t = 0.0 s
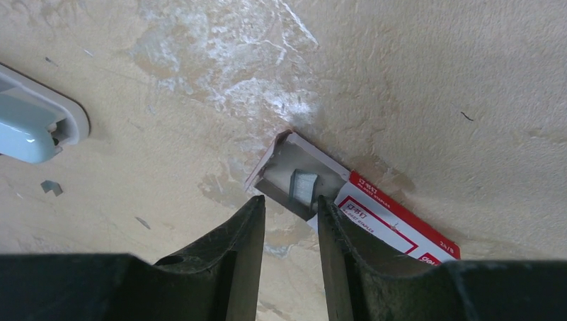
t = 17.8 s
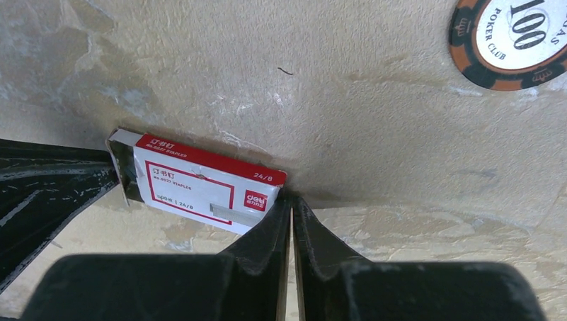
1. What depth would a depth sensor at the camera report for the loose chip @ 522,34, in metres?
0.086 m.
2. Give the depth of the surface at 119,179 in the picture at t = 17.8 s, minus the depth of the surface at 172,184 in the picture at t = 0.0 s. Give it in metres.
-0.052 m.
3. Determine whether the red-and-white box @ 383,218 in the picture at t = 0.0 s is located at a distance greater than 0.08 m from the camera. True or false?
True.
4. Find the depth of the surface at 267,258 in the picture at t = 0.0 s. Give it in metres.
0.210 m.
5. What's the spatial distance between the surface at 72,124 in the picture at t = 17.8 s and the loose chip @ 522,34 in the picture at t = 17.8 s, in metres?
0.185 m.
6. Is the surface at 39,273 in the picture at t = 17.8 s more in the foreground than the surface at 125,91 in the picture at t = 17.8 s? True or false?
False.
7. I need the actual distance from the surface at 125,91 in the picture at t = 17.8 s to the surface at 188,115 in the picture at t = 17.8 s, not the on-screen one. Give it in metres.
0.029 m.
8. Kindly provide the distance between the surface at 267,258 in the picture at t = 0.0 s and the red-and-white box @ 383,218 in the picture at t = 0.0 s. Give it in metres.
0.096 m.
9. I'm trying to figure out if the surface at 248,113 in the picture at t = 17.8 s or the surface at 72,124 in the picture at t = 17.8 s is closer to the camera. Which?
The surface at 248,113 in the picture at t = 17.8 s.
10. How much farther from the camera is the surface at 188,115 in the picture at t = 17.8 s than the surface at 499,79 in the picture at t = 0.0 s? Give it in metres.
0.025 m.
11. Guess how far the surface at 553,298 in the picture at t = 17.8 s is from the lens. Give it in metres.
0.151 m.
